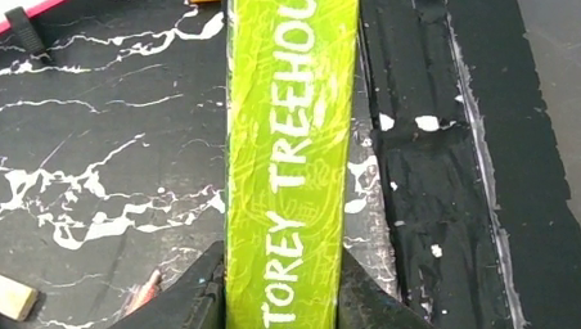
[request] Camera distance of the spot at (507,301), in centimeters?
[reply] 34.1 cm
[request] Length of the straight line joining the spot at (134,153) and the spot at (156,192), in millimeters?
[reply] 33 mm
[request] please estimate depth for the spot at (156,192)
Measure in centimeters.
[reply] 36.8 cm
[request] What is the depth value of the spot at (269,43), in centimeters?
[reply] 9.8 cm
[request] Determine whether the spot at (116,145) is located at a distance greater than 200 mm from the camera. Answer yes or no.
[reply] yes
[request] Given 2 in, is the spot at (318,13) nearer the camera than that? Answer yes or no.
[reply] no
